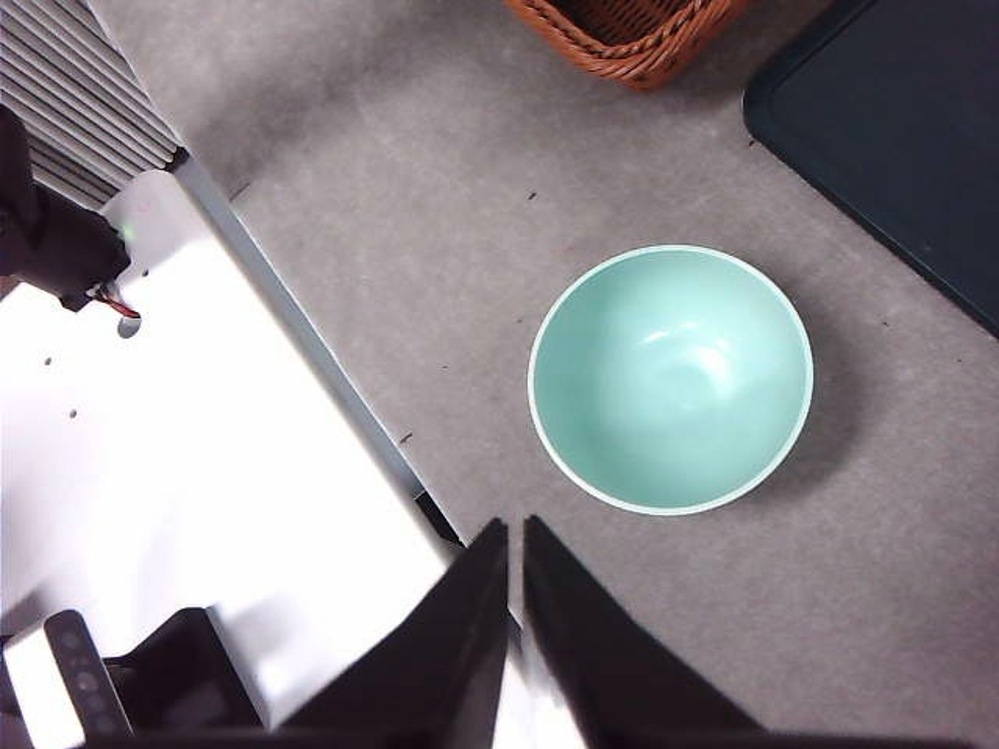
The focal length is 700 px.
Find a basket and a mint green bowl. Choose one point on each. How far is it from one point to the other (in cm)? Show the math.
Basket: pixel (653, 53), depth ≈ 33.7 cm
Mint green bowl: pixel (671, 367), depth ≈ 35.4 cm
Difference across the image ≈ 15.0 cm
Depth difference = 35.4 − 33.7 = 1.7 cm
Total distance = √(difference across the image² + depth difference²) = √(15.0² + 1.7²) = 15.1 cm
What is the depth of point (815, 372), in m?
0.34
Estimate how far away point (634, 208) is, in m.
0.39
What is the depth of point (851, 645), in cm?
30.0
